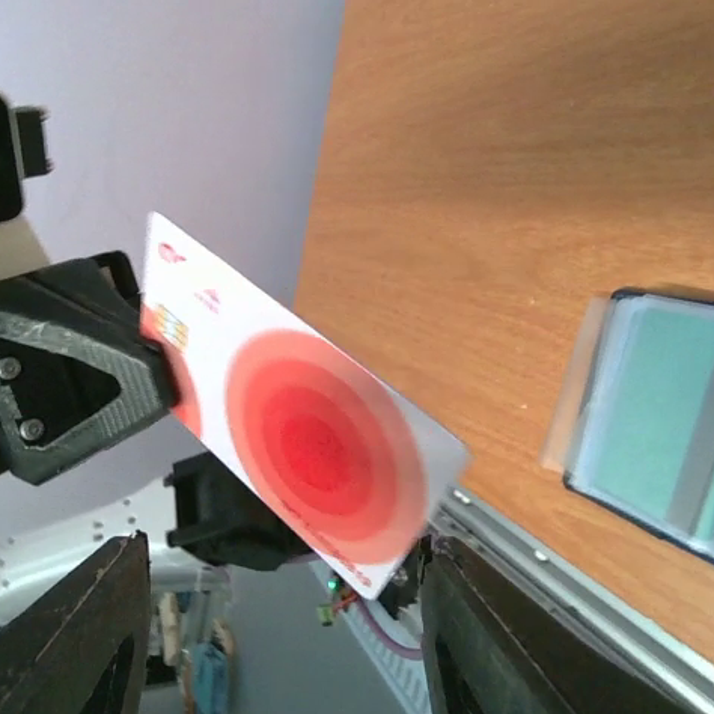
[INFO] EE-frame delta to the card at (x=353, y=466): 0.013 m to the right, then 0.002 m up, then 0.024 m forward.
